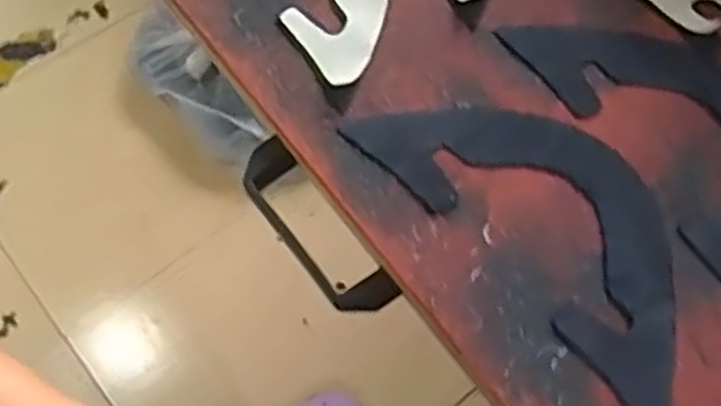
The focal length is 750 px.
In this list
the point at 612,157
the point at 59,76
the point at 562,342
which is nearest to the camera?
the point at 562,342

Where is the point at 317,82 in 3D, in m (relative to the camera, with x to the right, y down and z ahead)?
(-0.028, -0.082, 0.520)

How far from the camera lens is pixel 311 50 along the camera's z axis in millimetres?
522

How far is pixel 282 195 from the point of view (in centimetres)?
134.0

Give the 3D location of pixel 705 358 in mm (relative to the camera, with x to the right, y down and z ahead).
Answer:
(206, 93, 432)

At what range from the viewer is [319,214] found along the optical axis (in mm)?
1312

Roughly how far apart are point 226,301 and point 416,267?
35.02 inches

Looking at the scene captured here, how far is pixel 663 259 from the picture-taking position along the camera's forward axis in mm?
452

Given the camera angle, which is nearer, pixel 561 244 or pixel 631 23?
pixel 561 244

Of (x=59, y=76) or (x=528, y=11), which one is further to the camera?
(x=59, y=76)

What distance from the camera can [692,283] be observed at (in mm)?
451

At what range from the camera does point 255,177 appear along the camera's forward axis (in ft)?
1.712

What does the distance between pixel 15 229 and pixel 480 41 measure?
3.611ft

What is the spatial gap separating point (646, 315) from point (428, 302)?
0.434 ft

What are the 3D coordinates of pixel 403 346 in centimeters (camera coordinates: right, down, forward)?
(7.1, 23.4, 123.5)

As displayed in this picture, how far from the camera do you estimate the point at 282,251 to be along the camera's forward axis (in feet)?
4.306

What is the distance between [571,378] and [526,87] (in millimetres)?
202

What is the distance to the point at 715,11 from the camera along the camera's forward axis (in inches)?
20.69

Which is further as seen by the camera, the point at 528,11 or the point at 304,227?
the point at 304,227

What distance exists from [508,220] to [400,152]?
0.276ft

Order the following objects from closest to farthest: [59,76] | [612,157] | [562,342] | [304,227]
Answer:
[562,342] → [612,157] → [304,227] → [59,76]

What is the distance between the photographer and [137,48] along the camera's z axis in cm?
141.0

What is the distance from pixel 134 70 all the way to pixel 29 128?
0.212m
